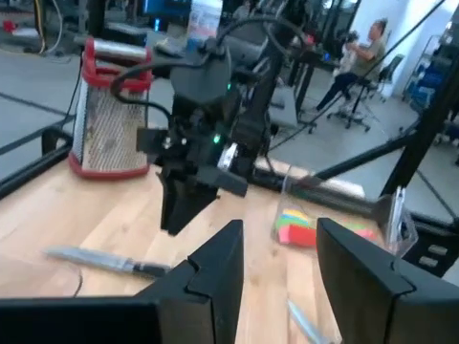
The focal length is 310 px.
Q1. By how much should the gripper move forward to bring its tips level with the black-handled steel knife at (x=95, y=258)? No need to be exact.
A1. The black-handled steel knife at (x=95, y=258): 28 centimeters.

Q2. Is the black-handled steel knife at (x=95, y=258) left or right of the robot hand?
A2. I'd say left.

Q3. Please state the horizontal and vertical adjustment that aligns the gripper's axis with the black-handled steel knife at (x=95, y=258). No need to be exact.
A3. The gripper should go 23 centimeters left and 21 centimeters down.

